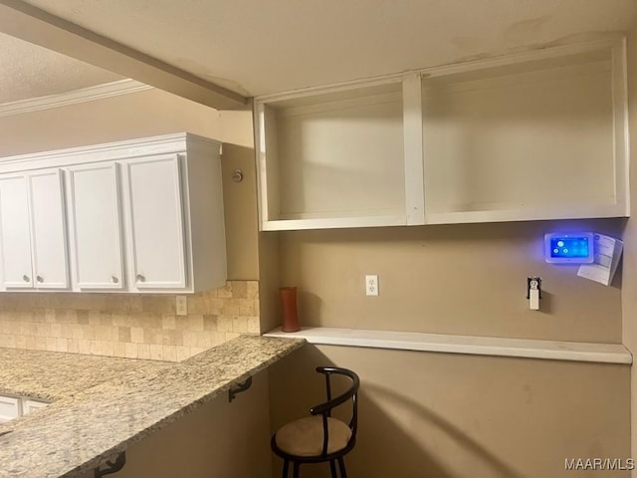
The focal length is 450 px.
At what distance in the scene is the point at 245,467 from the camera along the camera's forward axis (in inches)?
90.5

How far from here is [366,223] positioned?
7.57 feet

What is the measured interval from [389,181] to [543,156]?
75cm

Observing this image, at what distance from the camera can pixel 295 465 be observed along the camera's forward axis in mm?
1929

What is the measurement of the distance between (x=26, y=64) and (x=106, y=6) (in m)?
1.20

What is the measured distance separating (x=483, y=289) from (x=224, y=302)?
1400 mm

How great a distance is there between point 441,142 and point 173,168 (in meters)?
1.37

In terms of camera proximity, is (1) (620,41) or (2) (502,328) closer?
(1) (620,41)

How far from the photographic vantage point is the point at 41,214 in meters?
2.62

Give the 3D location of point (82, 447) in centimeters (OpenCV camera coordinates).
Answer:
(-68, 60, 129)

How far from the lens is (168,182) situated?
7.57 ft

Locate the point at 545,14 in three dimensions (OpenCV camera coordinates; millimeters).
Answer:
(829, -819, 1651)

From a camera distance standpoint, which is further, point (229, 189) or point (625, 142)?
point (229, 189)

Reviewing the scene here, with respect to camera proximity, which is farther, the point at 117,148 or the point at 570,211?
the point at 117,148

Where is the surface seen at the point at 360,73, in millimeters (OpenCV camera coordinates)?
(207, -810, 2213)

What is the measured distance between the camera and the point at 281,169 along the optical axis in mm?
2670

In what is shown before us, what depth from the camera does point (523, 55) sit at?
202 cm

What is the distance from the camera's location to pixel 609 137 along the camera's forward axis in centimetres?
205

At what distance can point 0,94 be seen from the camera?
283cm

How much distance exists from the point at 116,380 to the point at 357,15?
1.75 metres

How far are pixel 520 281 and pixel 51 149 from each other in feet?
9.72
